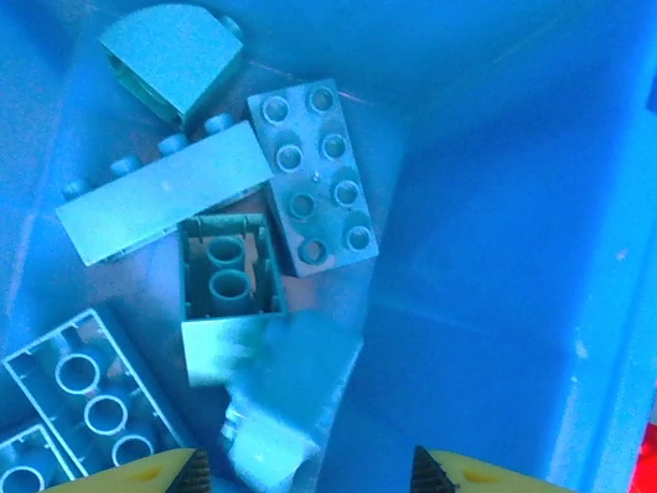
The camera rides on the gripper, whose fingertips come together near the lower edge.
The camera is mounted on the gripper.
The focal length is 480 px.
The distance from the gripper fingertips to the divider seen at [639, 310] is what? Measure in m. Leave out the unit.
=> 0.069
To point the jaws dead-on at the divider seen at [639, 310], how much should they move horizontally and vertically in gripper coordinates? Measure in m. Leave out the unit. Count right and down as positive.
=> 0.061, -0.030
